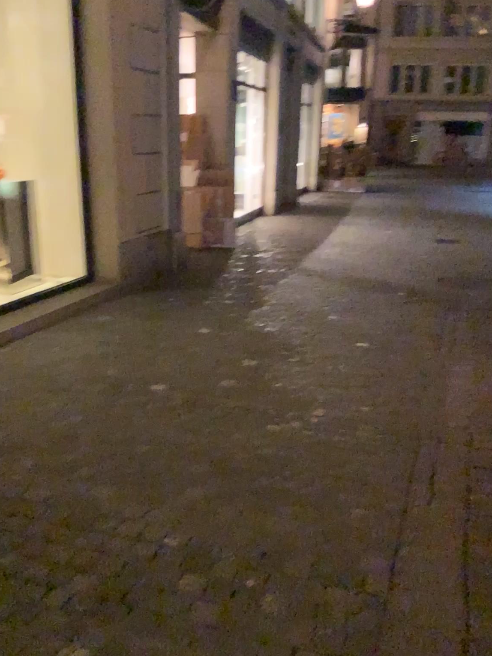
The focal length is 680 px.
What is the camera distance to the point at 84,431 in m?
3.31

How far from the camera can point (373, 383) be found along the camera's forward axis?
4.16 metres

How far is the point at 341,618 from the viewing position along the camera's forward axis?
82.4 inches

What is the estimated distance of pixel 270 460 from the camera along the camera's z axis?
3.12 metres

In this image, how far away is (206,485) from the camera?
9.37 feet

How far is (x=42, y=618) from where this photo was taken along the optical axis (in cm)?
201

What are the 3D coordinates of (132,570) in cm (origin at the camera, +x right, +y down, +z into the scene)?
(-38, 81, 226)

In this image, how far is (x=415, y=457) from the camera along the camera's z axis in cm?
322

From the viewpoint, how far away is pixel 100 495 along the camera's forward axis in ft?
8.94

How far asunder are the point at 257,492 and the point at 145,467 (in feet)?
1.73

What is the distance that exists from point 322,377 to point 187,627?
7.81ft

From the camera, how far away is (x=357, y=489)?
289 cm

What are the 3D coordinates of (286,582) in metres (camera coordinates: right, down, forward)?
(0.14, 0.85, 2.25)

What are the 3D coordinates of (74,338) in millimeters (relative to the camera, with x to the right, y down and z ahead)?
(-1199, 73, 4753)

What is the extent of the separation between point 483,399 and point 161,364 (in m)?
1.96
